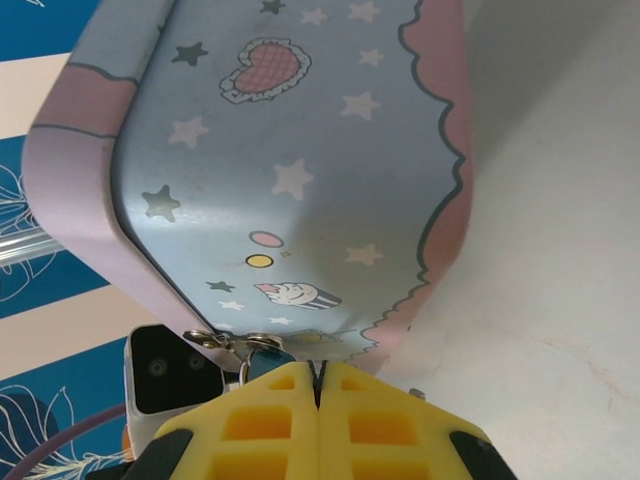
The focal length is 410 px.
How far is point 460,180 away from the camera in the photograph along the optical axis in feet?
0.210

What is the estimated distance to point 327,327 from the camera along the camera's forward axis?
0.355 feet

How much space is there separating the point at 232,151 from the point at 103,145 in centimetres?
2.2

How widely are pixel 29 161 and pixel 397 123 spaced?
6.3cm

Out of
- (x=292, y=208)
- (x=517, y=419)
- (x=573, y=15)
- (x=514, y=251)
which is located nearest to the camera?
(x=292, y=208)

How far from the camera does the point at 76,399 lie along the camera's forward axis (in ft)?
2.237

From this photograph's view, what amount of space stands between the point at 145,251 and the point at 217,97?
32mm

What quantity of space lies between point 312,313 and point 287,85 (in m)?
0.054

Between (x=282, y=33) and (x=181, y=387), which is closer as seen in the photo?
(x=282, y=33)

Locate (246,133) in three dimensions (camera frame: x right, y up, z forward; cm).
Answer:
(-1.2, 1.7, 6.6)

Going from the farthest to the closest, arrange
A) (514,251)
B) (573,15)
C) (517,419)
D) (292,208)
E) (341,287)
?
1. (517,419)
2. (514,251)
3. (573,15)
4. (341,287)
5. (292,208)

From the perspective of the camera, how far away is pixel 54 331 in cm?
71.8

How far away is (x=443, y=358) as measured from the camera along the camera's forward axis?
25.1cm

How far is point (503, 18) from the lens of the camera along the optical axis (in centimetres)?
14.2

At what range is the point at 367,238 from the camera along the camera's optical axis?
0.069 metres

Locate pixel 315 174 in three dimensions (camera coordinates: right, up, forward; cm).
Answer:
(-0.1, 1.0, 6.4)

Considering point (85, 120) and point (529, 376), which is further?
point (529, 376)

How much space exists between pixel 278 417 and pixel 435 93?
0.062m

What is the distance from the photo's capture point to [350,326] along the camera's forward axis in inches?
4.16

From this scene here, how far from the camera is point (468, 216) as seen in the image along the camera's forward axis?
66 millimetres

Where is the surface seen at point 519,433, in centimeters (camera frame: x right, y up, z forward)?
(10.0, -9.7, 20.4)

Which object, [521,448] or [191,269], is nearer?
[191,269]
